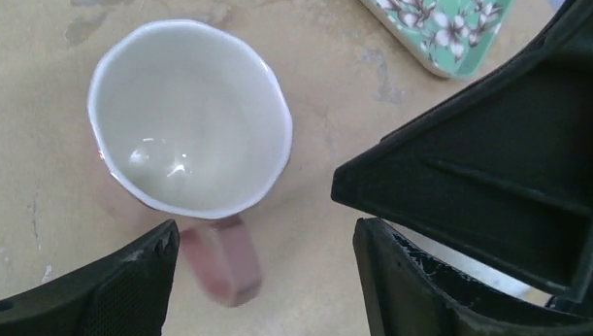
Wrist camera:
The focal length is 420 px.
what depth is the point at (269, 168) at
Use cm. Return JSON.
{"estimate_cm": 17.7}
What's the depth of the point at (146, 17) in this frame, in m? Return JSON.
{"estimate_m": 0.284}
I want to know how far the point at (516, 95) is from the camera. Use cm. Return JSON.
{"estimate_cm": 11.5}
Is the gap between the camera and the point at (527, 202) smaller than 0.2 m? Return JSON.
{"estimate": true}
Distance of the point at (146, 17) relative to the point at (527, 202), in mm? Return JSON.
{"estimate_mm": 262}
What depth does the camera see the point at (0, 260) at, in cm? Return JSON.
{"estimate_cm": 21.5}
